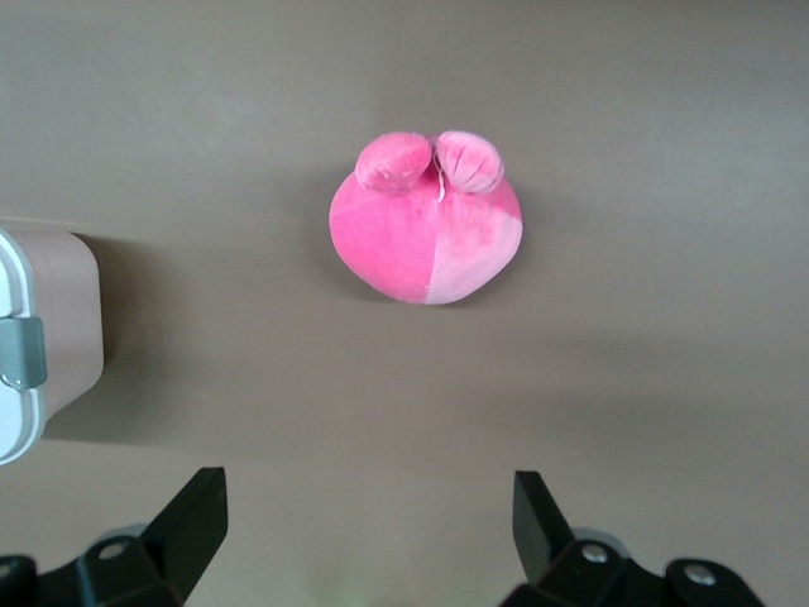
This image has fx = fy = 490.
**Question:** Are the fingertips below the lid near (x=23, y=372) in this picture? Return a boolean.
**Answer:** True.

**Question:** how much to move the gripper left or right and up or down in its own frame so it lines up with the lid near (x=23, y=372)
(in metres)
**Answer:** The sideways and vertical offset from the gripper's axis to the lid near (x=23, y=372) is 0.316 metres to the left and 0.026 metres down.

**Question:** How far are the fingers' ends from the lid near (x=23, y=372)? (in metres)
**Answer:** The gap is 0.405 metres.

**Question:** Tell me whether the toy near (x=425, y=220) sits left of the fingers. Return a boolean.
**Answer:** false

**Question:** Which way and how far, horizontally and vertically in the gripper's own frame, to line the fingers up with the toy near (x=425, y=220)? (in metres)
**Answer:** Go 0.028 metres to the right and 0.101 metres up.

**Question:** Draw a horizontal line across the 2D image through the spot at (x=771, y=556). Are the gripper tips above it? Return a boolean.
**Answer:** True.

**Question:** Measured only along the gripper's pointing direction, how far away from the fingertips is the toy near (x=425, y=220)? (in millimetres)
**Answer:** Estimated 251 millimetres.

